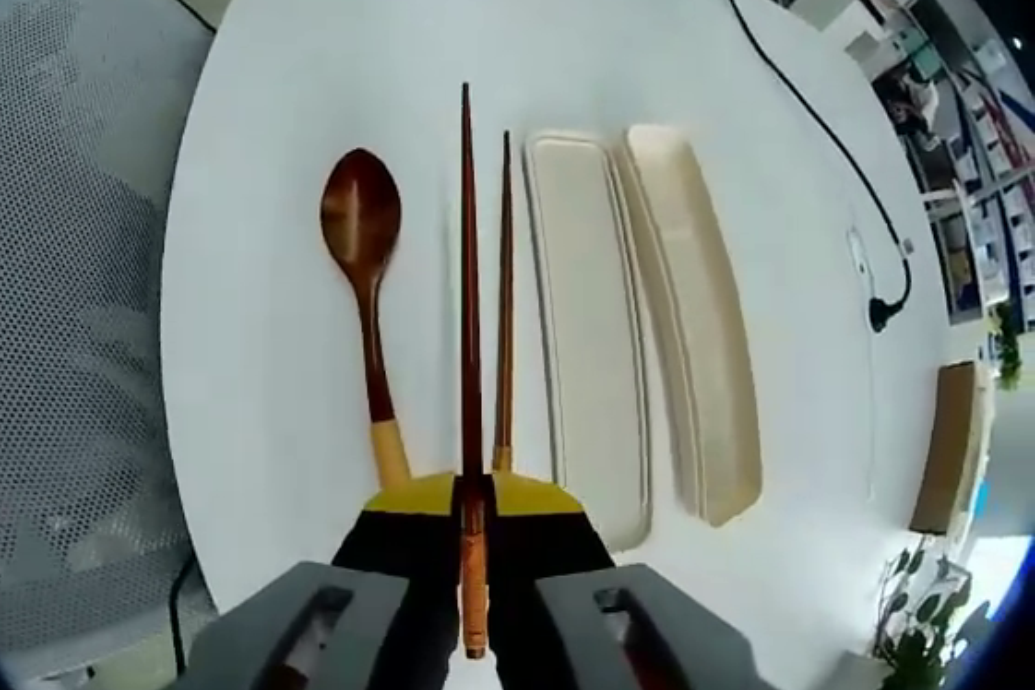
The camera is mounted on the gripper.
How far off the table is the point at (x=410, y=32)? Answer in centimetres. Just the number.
0

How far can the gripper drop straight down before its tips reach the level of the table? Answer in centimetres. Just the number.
5

